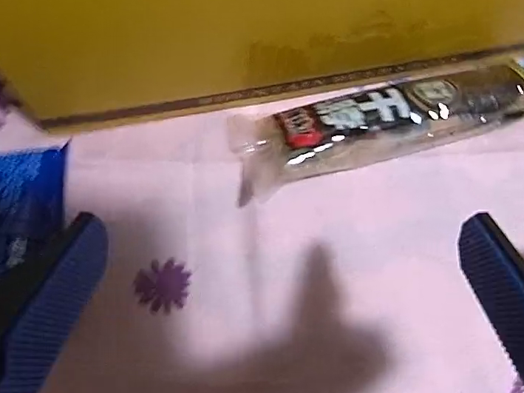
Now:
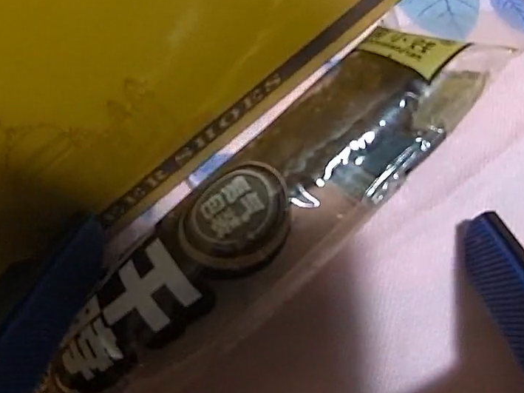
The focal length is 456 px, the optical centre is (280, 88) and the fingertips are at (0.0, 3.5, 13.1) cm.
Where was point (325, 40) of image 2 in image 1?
[481, 54]
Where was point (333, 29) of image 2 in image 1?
[486, 51]
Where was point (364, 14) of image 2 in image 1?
[503, 52]
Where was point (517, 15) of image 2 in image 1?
out of view
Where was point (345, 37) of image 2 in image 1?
[488, 58]
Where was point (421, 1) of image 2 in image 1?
out of view
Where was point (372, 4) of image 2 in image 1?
[509, 50]
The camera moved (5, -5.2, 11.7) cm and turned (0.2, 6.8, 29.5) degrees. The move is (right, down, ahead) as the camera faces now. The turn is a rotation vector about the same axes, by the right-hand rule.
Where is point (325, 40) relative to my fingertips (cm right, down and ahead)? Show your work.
In image 1: (481, 54)
Lens distortion: too large to triangulate
Estimated depth ≈ 13.8 cm
Right of the camera = (x − centre x) × depth ÷ focal length = (325 − 280) × 13.8 ÷ 456 = 1.4 cm
Down from the camera = (y − centre y) × depth ÷ focal length = (40 − 88) × 13.8 ÷ 456 = -1.5 cm
From the fingertips = (right, down, depth) − fingertips = (1.4, -1.5, 13.8) − (0.0, 3.5, 13.1) = (1.4, -5.0, 0.7) cm
Between the fingers? no
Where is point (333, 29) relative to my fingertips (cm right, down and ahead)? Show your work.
In image 1: (486, 51)
Lens distortion: too large to triangulate
Estimated depth ≈ 13.8 cm
Right of the camera = (x − centre x) × depth ÷ focal length = (333 − 280) × 13.8 ÷ 456 = 1.6 cm
Down from the camera = (y − centre y) × depth ÷ focal length = (29 − 88) × 13.8 ÷ 456 = -1.8 cm
From the fingertips = (right, down, depth) − fingertips = (1.6, -1.8, 13.8) − (0.0, 3.5, 13.1) = (1.6, -5.3, 0.7) cm
Between the fingers? no
